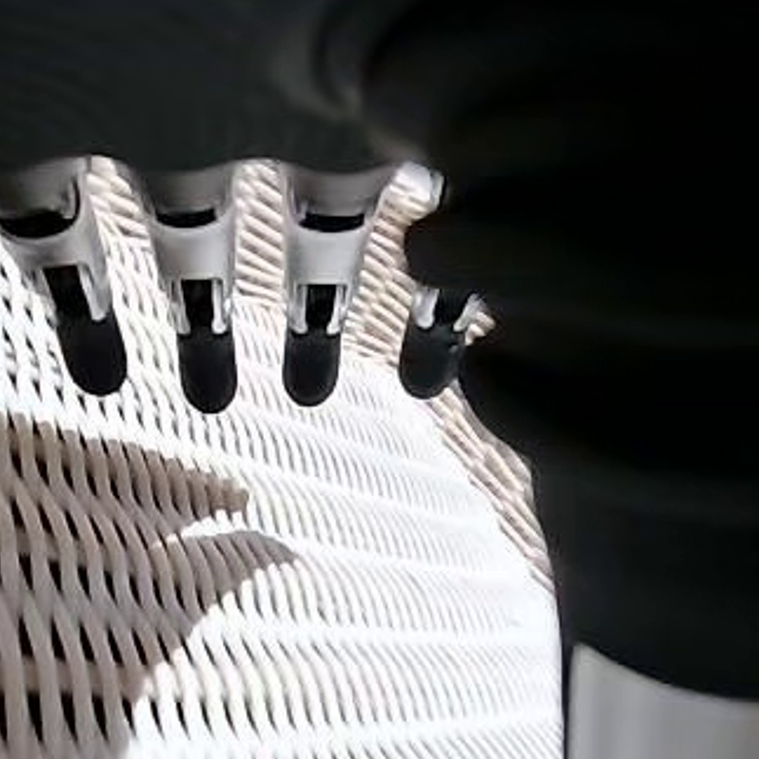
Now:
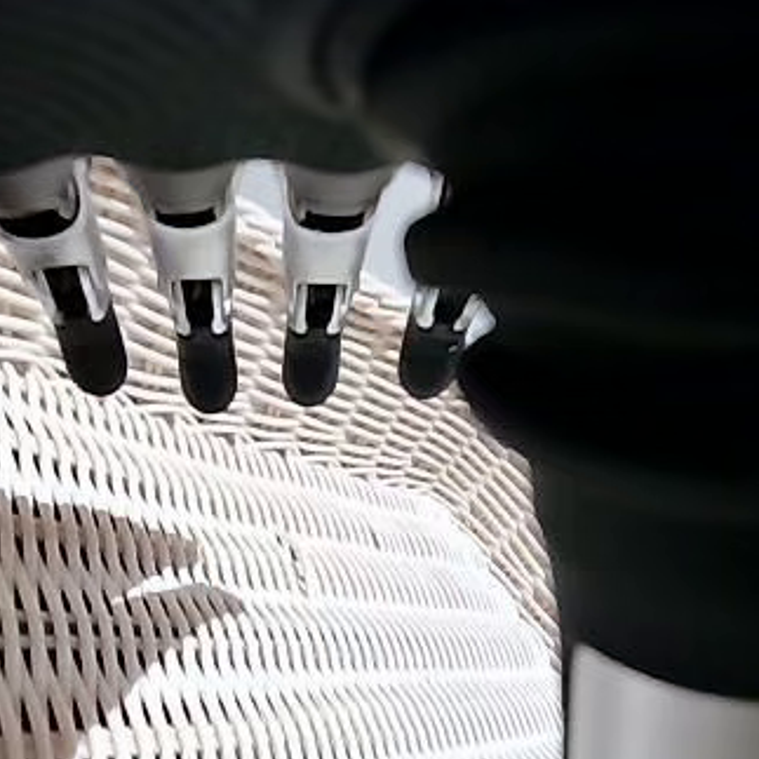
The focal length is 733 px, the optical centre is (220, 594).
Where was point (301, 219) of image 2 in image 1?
on the gripper
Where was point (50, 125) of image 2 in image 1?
on the gripper
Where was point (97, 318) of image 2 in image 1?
on the gripper
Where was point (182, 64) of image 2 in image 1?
on the gripper
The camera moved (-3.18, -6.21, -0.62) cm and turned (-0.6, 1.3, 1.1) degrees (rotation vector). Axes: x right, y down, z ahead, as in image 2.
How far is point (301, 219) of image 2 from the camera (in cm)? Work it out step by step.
In image 1: it moves with the camera, so can't triangulate
Depth by eye ≈ 12.2 cm
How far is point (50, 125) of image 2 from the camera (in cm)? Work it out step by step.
In image 1: it moves with the camera, so can't triangulate
Depth by eye ≈ 7.4 cm
